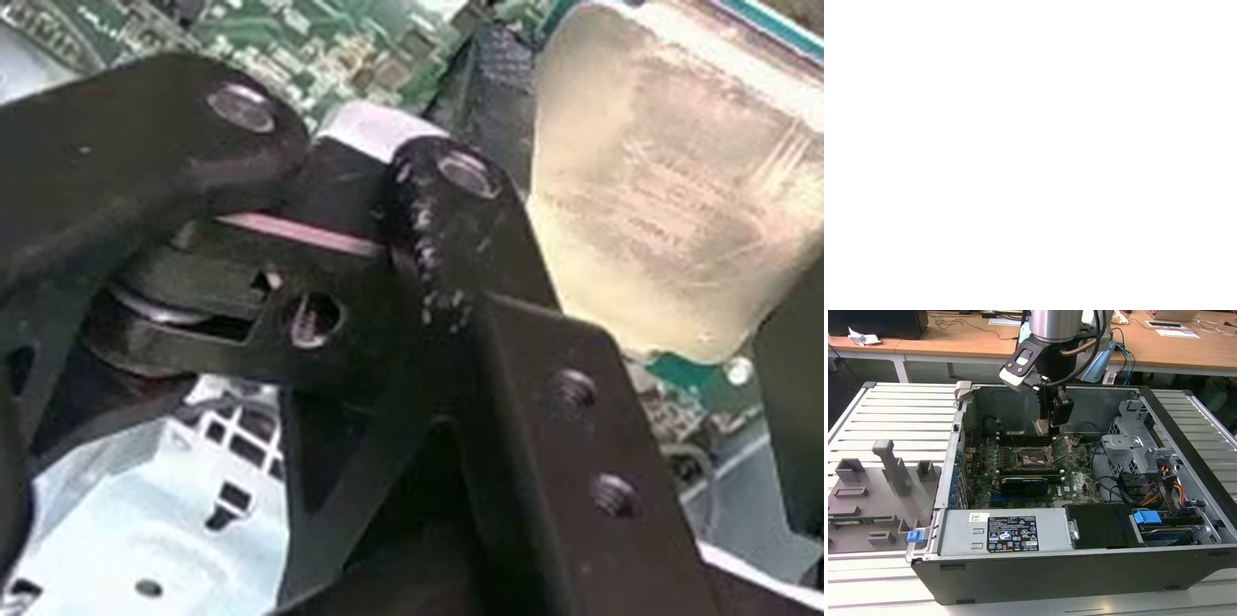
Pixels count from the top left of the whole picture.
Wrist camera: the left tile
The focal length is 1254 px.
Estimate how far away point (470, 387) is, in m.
0.086
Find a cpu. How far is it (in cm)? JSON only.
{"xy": [690, 161], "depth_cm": 14.6}
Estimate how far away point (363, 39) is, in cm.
28.7
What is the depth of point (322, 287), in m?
0.107
